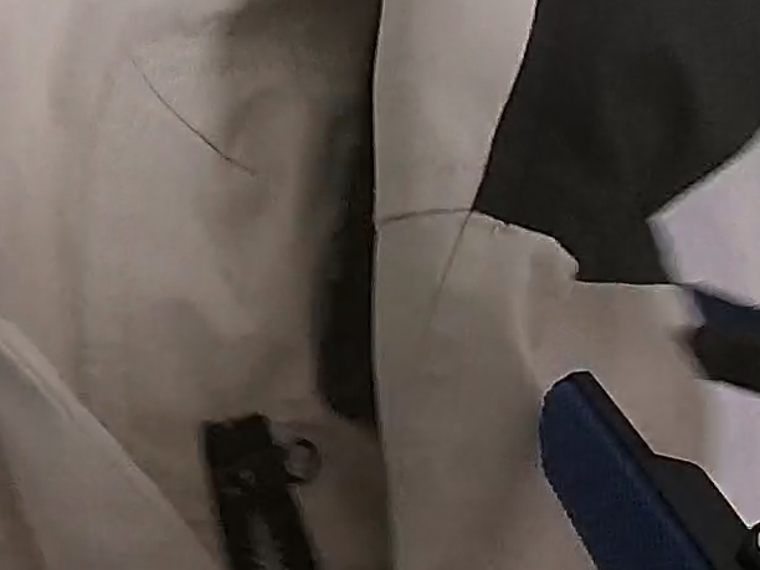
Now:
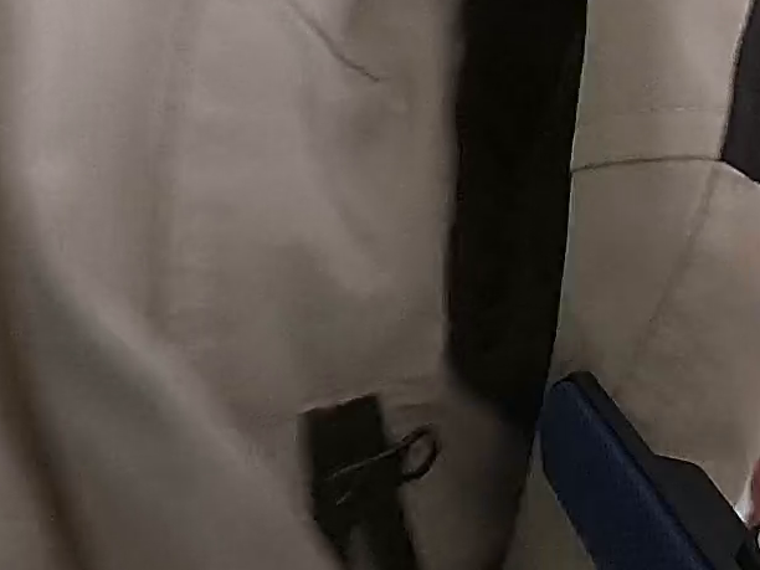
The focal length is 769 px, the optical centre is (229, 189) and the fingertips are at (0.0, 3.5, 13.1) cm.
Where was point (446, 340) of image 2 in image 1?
[314, 371]
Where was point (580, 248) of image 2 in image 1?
[379, 292]
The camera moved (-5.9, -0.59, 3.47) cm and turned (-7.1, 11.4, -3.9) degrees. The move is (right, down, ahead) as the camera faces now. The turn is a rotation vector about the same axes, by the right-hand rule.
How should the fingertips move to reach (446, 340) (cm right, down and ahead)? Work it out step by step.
Match in image 1: (314, 371)
Lens distortion: small
With the camera's turn undone = (314, 371) rotated by (7.1, -11.4, 3.9) degrees = (151, 272)
Shift in x = 151 - 446 = -295 px
Pixels from centre = 151 - 229 = -78 px
Depth = (focal length * move right - pixels from centre * move ahead) / shift = (769 * (-5.9) - (-78) * 3.47) / (-295) = (-4537.1 - (-270.66)) / (-295) = -4266.44 / (-295) = 14.5 cm
Right of the camera: about 4.3 cm
Down from the camera: about 3.0 cm
Offset = (right, down, depth) - fingertips = (4.3, 3.0, 14.5) - (0.0, 3.5, 13.1) = (4.3, -0.5, 1.4) cm
If I closed now, would that point be between the fingertips? maybe
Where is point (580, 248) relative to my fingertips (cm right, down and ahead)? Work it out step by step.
Match in image 1: (379, 292)
Lens distortion: significant, but it mostly cancels in the depth
With the camera's turn undone = (379, 292) rotated by (7.1, -11.4, 3.9) degrees = (219, 199)
Shift in x = 219 - 580 = -361 px
Pixels from centre = 219 - 229 = -10 px
Depth = (focal length * move right - pixels from centre * move ahead) / shift = (769 * (-5.9) - (-10) * 3.47) / (-361) = (-4537.1 - (-34.7)) / (-361) = -4502.4 / (-361) = 12.5 cm
Right of the camera: about 6.2 cm
Down from the camera: about 1.0 cm
Offset = (right, down, depth) - fingertips = (6.2, 1.0, 12.5) - (0.0, 3.5, 13.1) = (6.2, -2.5, -0.6) cm
If I closed now, would that point be between the fingertips? no
